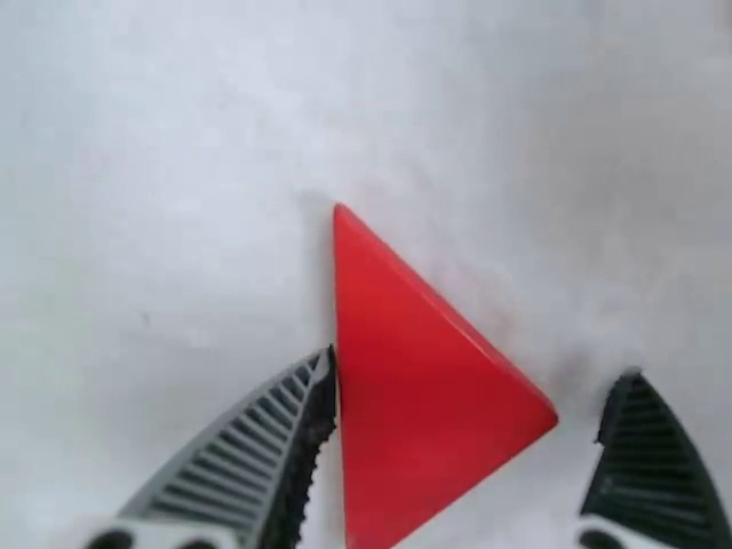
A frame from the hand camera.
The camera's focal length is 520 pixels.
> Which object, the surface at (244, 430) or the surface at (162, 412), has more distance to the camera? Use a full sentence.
Between the surface at (244, 430) and the surface at (162, 412), the more distant from the lens is the surface at (162, 412).
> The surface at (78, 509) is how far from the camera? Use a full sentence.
Along the camera's viewing axis, the surface at (78, 509) is 14.1 cm out.
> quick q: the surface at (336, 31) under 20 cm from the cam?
yes
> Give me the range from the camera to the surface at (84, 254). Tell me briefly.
The scene depth at the surface at (84, 254) is 11.7 cm.
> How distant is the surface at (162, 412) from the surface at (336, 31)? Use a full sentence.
Going straight from the surface at (336, 31) to the surface at (162, 412) covers 9.7 cm.
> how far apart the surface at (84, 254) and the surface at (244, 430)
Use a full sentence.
The surface at (244, 430) lies at a distance from the surface at (84, 254) of about 5.7 cm.
